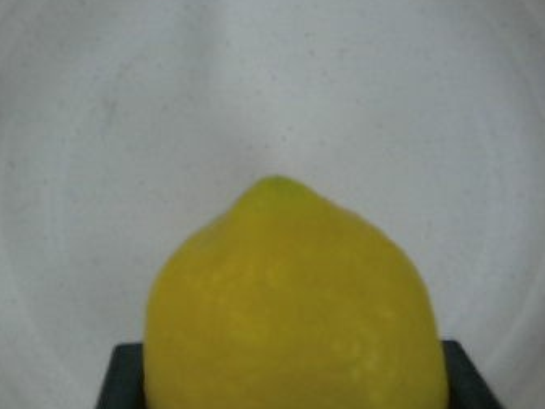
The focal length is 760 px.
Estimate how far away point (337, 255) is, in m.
0.138
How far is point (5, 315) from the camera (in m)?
0.196
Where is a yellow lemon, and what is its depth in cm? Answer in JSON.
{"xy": [296, 382], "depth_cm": 12.4}
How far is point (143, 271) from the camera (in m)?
0.199
